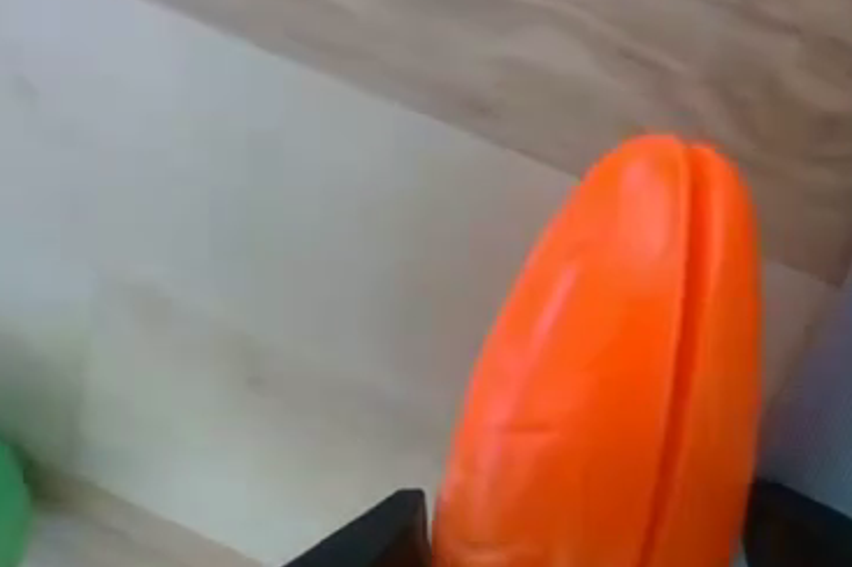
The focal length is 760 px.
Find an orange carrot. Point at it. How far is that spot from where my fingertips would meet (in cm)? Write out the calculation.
Where the fingertips would meet: at (583, 521), depth ~ 11.0 cm
Orange carrot: at (597, 438), depth ~ 8.0 cm
Forward = object depth - fingertip depth = 8.0 - 11.0 = -3.0 cm
Right of the fingertips ~ -0.1 cm
Down from the fingertips ~ -1.4 cm
Straight-line distance = sqrt(forward**2 + right**2 + down**2) = sqrt((-3.0)**2 + (-0.1)**2 + (-1.4)**2) = 3.3 cm
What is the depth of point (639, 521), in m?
0.081
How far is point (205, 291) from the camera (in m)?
0.123
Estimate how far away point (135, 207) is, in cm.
12.0
